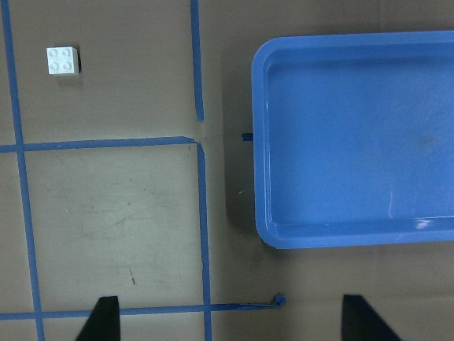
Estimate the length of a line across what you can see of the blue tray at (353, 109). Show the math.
Physical span ≈ 26.4 cm
Edges: (352, 35), (358, 244)
Span in pixels = sqrt((358 - 352)^2 + (244 - 35)^2) = 209 px
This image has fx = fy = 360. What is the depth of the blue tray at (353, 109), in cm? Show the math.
Depth = focal length * physical span / span in pixels = 360 * 26.4 / 209 = 45.5 cm
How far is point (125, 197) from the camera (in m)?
0.498
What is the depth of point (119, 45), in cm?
47.2
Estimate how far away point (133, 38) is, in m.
0.471
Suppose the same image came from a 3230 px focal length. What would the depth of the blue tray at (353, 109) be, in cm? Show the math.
Depth = focal length * physical span / span in pixels = 3230 * 26.4 / 209 = 408.0 cm
